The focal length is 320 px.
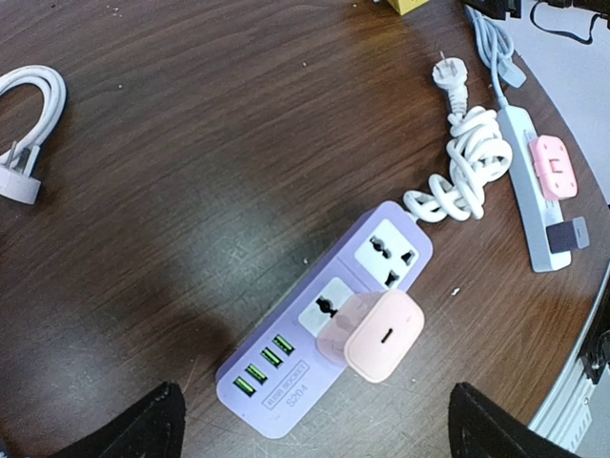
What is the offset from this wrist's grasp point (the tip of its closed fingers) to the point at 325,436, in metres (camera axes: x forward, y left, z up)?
(0.095, -0.007, -0.080)

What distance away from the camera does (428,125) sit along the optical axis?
26.5cm

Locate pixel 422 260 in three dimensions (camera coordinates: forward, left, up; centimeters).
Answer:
(19.9, -7.1, -1.4)

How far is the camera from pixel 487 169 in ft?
0.74

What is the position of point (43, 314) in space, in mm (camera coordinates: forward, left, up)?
(153, 174, -49)

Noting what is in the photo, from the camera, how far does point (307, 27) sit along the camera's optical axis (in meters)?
0.25

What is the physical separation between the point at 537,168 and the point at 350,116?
0.19 metres

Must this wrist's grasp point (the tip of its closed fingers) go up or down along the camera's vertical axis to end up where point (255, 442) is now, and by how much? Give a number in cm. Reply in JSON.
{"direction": "down", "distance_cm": 7.7}

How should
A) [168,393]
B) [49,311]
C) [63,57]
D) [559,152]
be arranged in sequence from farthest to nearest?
[559,152]
[63,57]
[49,311]
[168,393]

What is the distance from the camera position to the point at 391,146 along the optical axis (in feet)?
0.81

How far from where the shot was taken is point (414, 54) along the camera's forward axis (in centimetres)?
28.3

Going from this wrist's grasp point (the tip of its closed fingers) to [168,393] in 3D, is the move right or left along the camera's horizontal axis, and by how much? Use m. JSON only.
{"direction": "left", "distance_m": 0.046}

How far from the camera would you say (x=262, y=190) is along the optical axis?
0.690 feet

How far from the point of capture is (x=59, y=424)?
0.14 m

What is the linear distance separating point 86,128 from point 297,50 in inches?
7.15

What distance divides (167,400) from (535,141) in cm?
34.7

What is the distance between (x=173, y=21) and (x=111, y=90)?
86 millimetres

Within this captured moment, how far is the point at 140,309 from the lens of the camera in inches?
6.84

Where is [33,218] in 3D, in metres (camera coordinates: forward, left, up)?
(0.161, 0.190, 0.013)

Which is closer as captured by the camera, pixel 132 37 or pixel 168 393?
pixel 168 393

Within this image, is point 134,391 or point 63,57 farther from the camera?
point 63,57

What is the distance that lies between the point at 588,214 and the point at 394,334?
40.3 cm

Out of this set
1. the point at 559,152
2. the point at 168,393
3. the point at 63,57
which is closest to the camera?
the point at 168,393

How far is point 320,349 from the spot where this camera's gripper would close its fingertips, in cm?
7.3

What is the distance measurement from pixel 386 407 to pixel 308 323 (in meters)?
0.10

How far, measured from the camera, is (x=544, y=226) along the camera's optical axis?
252 mm

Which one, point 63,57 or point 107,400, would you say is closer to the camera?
point 107,400
